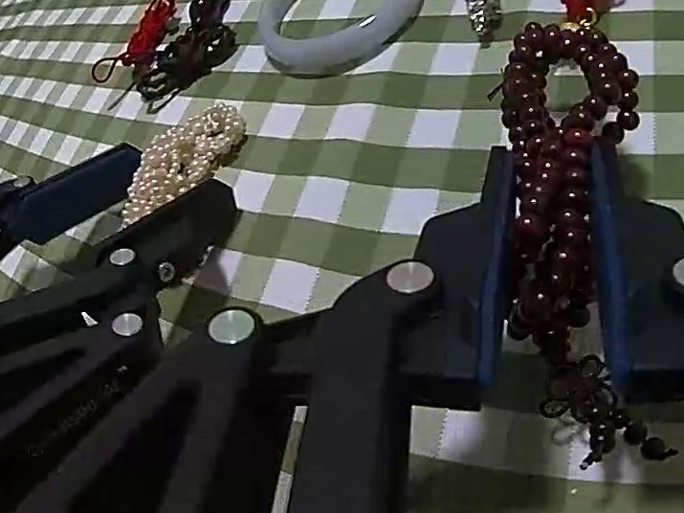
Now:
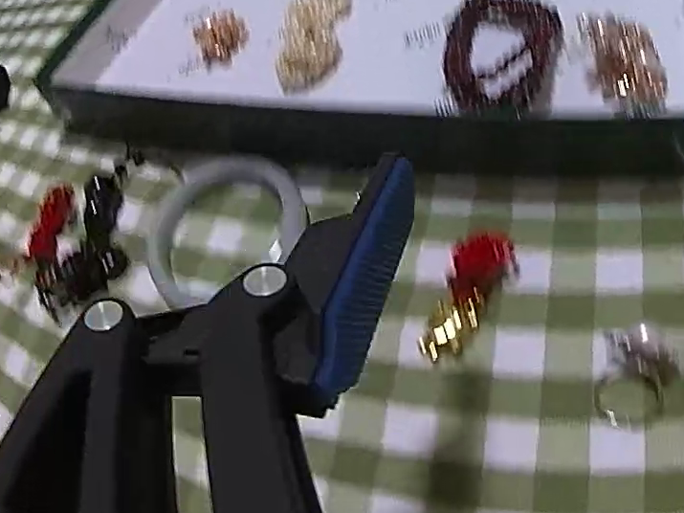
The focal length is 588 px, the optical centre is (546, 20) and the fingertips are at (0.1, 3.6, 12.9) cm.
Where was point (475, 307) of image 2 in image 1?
[589, 21]
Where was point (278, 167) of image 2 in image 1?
out of view
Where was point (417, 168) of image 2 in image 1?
out of view
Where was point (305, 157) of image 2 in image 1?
out of view
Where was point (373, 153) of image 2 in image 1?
out of view
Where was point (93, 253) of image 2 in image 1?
[198, 35]
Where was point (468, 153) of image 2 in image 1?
out of view
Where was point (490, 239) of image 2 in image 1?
out of view
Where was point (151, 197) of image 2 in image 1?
out of view
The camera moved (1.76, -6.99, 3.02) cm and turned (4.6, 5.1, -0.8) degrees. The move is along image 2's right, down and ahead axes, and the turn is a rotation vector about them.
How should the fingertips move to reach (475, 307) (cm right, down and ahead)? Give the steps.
In image 1: (589, 21)
Lens distortion: too large to triangulate
Depth by eye ≈ 16.0 cm
Right of the camera ≈ -2.1 cm
Down from the camera ≈ 8.6 cm
Offset = (right, down, depth) - fingertips = (-2.1, 8.6, 16.0) - (0.1, 3.6, 12.9) = (-2.2, 5.0, 3.1) cm
Would the fingertips close on that exact spot? no
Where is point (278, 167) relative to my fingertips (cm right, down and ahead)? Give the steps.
In image 1: out of view, so can't triangulate
Depth by eye ≈ 19.9 cm
Right of the camera ≈ -10.0 cm
Down from the camera ≈ 5.5 cm
Offset = (right, down, depth) - fingertips = (-10.0, 5.5, 19.9) - (0.1, 3.6, 12.9) = (-10.1, 1.9, 7.0) cm
Would the fingertips close on that exact spot? no
